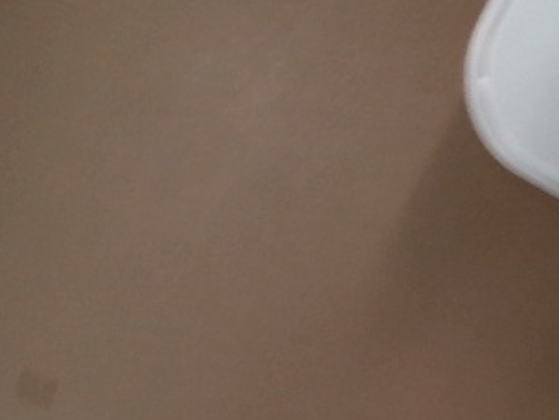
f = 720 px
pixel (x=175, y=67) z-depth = 517 mm
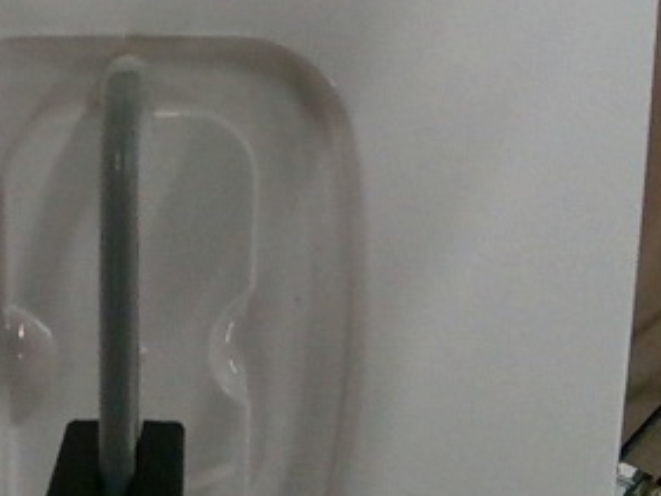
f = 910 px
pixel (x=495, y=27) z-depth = 195 mm
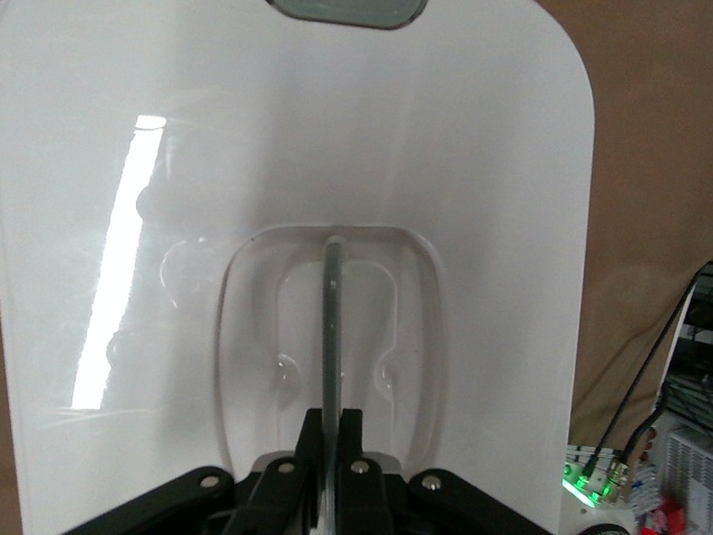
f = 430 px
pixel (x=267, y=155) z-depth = 177 mm
